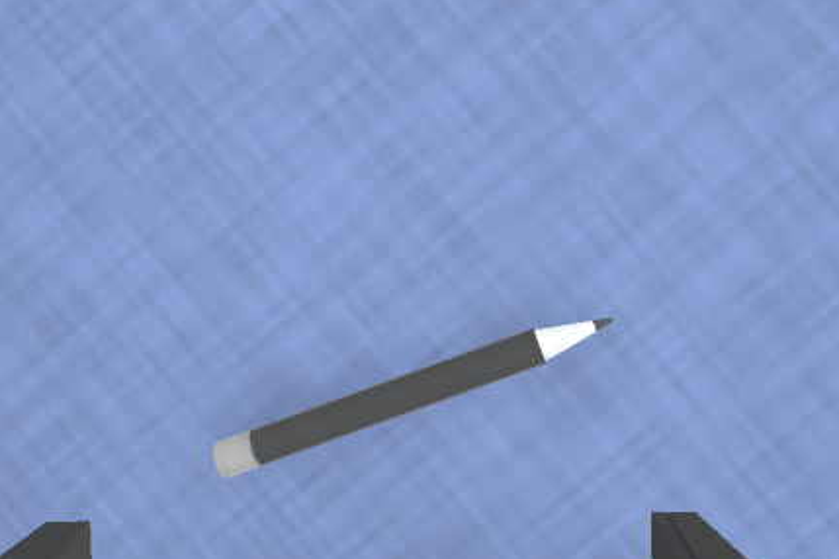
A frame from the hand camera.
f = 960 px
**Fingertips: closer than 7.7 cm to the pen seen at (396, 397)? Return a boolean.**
false

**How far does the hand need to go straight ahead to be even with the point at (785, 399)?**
134 mm

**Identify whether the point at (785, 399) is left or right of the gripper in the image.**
right

